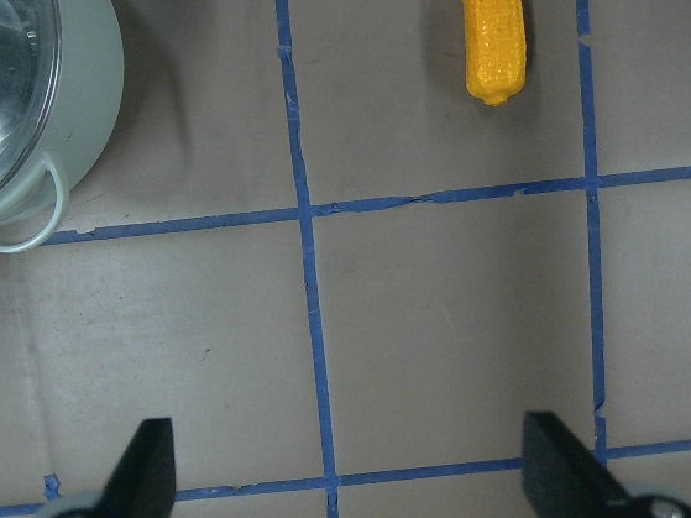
What's the image-vertical offset of the corn from the gripper's line in the wrist camera (meters)? A rough figure will do.
Moving 0.19 m up aligns it.
sideways move needed to align with the pot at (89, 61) (meters)? A rough figure will do.
It's 0.15 m left.
How far ahead along the tool axis is the corn from the TCP (meters)? A rough figure will do.
About 0.27 m.
From the camera, how far is the pot (meters)? A rough figure will do.
0.36 m or so.
Say whether the arm needs to shift left or right to align with the corn.
Looks like right.
